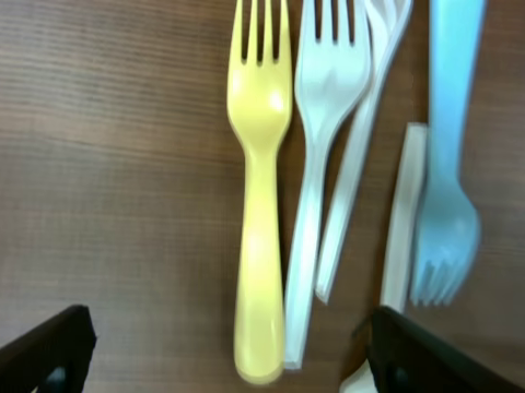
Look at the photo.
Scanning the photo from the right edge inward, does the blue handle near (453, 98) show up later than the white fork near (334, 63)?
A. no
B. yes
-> A.
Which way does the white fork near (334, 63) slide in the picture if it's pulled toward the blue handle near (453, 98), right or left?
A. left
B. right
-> B.
